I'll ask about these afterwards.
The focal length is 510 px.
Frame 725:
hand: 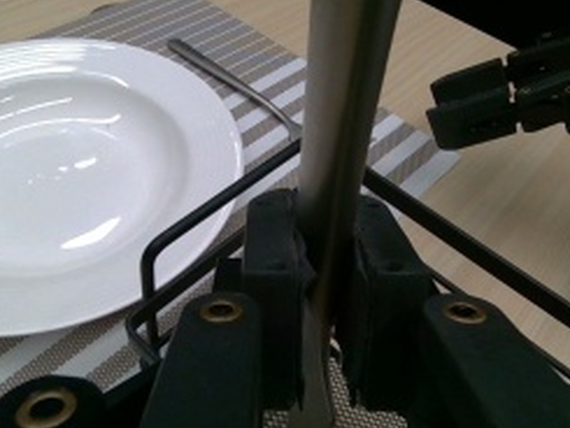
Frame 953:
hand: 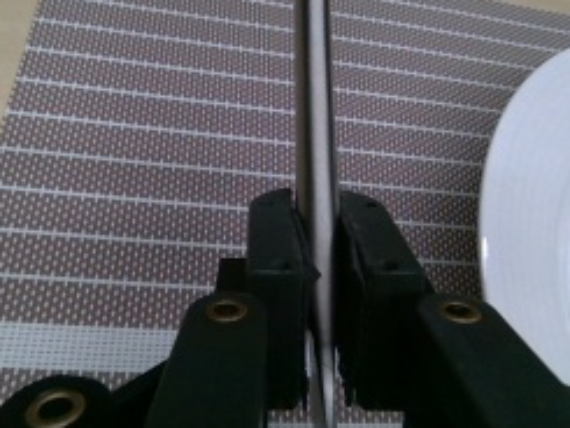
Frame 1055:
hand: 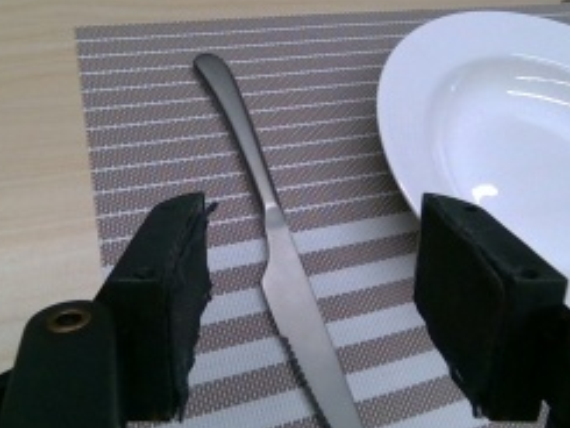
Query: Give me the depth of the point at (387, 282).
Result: 0.234m
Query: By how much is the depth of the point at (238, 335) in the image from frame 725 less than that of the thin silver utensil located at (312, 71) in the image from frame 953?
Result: 0.023m
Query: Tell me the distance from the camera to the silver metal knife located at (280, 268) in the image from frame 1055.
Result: 0.225m
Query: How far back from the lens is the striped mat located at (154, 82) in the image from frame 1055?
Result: 0.271m
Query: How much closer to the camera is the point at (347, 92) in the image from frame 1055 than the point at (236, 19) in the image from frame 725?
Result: 0.139m
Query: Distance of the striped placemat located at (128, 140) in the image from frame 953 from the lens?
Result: 0.155m
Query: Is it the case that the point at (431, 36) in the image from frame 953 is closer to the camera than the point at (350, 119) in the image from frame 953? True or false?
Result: false
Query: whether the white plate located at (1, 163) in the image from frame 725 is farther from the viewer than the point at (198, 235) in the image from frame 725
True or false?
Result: true
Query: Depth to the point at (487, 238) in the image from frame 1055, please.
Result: 0.083m
